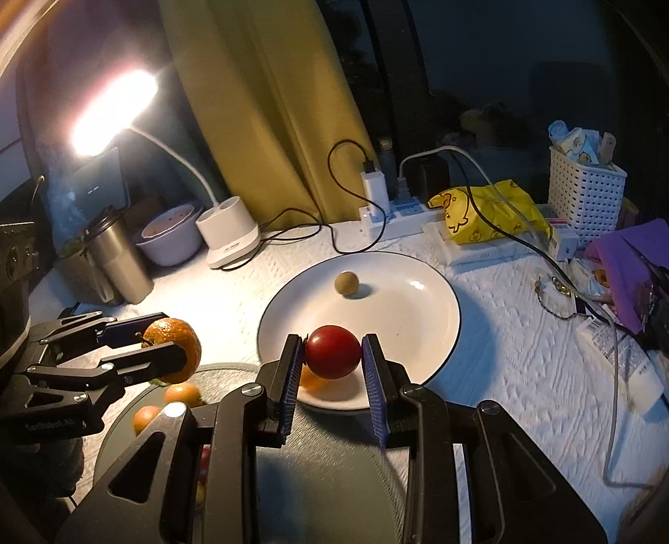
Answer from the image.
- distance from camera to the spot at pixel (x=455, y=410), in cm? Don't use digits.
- seven centimetres
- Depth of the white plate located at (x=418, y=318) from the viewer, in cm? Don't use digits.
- twenty-two centimetres
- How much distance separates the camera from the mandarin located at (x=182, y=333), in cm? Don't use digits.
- fourteen centimetres
